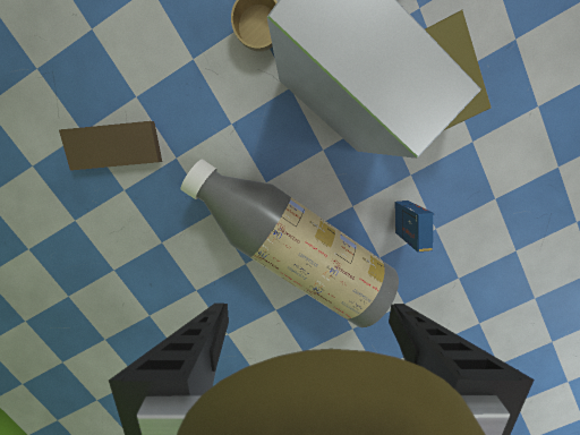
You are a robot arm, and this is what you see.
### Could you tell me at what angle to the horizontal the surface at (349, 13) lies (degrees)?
About 0 deg

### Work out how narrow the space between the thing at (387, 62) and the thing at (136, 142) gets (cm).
About 11 cm

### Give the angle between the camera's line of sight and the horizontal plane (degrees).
About 75 deg

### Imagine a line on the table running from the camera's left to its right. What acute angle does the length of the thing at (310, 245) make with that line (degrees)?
About 35 deg

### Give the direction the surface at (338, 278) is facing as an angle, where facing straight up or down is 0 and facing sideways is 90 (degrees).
About 9 deg

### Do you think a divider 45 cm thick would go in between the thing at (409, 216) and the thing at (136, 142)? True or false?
False

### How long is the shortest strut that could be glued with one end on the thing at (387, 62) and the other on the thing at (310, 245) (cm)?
About 6 cm

